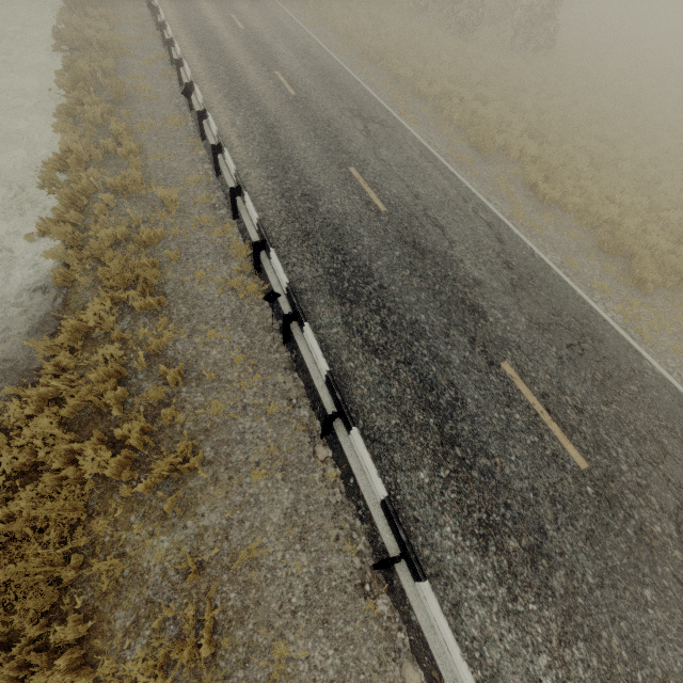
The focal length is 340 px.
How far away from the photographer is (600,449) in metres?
6.07

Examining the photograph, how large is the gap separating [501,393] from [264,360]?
4.54 metres

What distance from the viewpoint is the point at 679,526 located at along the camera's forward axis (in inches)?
216

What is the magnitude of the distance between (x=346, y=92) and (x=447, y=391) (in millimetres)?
13547

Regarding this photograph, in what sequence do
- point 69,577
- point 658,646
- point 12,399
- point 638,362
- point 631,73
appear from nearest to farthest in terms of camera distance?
point 69,577, point 658,646, point 12,399, point 638,362, point 631,73

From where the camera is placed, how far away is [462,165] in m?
12.1

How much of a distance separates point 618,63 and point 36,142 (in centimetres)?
3330

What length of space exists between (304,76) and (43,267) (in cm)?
1257

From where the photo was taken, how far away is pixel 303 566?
4.72 metres

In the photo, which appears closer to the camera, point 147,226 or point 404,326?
point 404,326

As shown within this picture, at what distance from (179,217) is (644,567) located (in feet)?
36.8

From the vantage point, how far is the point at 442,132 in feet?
44.4

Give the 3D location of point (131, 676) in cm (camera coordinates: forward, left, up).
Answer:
(392, 241, -384)

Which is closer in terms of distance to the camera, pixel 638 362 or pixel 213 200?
pixel 638 362

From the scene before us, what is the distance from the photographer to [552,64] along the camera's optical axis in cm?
2064

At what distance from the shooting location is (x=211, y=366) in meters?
6.28

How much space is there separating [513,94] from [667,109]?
9564 mm

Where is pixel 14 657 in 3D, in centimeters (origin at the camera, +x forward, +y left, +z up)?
(370, 355, -343)

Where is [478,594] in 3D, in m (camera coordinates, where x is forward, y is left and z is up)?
(4.63, -1.86, -3.44)

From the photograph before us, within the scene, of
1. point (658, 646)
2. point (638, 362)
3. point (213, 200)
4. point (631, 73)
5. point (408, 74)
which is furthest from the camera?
point (631, 73)

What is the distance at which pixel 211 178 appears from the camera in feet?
31.4

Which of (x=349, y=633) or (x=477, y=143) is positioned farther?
(x=477, y=143)

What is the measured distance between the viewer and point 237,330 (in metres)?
6.81
